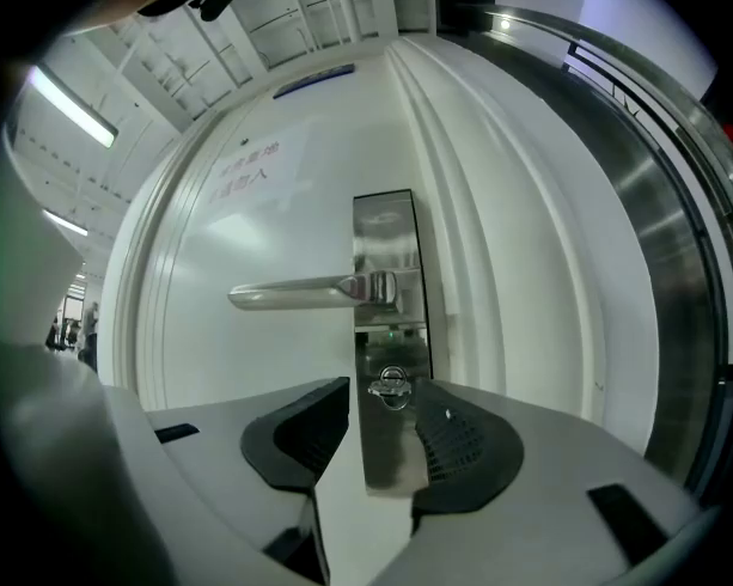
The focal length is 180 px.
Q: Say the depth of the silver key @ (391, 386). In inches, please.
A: 5.6
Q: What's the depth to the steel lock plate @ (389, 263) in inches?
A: 6.6
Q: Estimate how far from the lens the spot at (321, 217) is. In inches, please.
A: 8.3
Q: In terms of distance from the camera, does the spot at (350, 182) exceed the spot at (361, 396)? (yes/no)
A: Yes.
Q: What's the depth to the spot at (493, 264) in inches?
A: 4.7
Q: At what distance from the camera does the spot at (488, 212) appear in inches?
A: 5.0
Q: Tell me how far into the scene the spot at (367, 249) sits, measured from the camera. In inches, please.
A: 7.0
